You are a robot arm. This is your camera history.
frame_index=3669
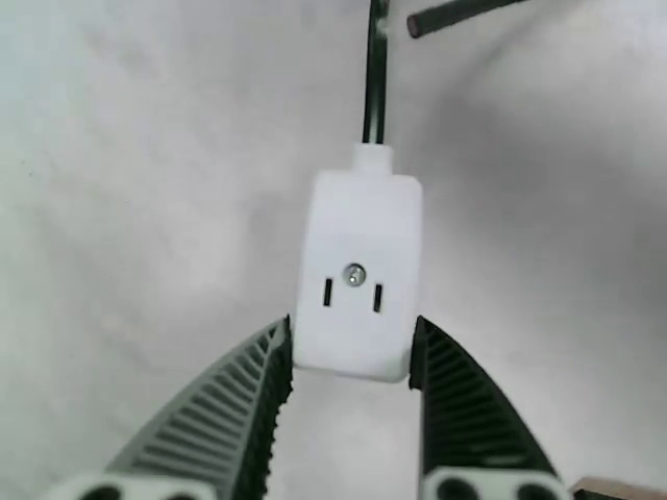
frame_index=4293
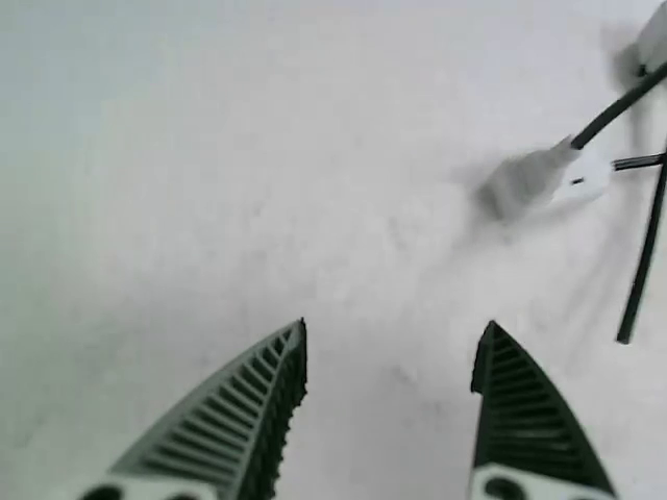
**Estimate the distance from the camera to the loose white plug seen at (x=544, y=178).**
That's 0.209 m.

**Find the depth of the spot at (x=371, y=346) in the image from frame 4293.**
I'd estimate 0.224 m.

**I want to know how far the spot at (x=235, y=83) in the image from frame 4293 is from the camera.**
Maybe 0.266 m.

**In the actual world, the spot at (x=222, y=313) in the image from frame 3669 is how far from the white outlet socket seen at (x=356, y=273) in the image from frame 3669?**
Best guess: 0.088 m.

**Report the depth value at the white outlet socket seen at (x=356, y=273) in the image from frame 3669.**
Its depth is about 0.108 m.

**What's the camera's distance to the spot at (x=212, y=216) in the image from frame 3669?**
Close to 0.171 m.

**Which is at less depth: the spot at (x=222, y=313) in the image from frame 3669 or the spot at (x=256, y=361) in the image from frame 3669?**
Pretty sure it's the spot at (x=256, y=361) in the image from frame 3669.

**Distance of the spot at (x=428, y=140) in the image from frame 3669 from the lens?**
It's about 0.156 m away.

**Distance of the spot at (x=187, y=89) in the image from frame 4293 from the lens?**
Roughly 0.265 m from the viewpoint.

